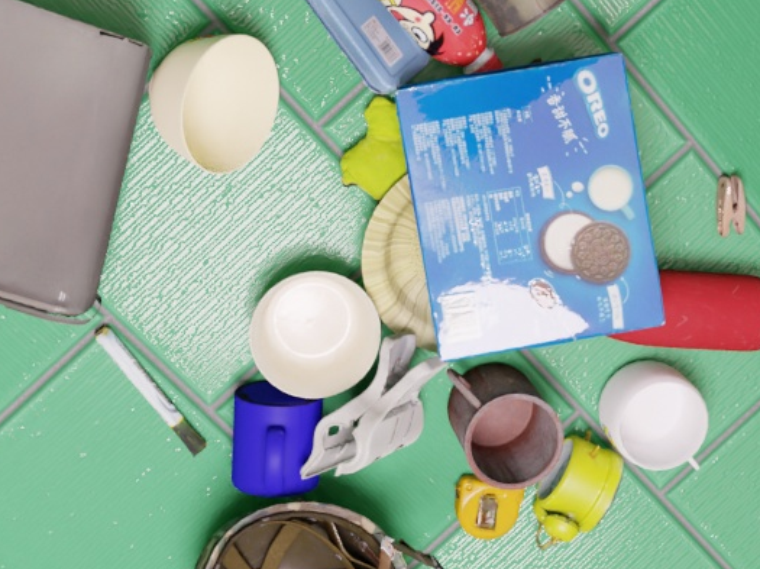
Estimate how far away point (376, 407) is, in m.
1.131
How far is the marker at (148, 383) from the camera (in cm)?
119.8
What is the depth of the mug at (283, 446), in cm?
118.0
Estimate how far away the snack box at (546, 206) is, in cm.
113.5
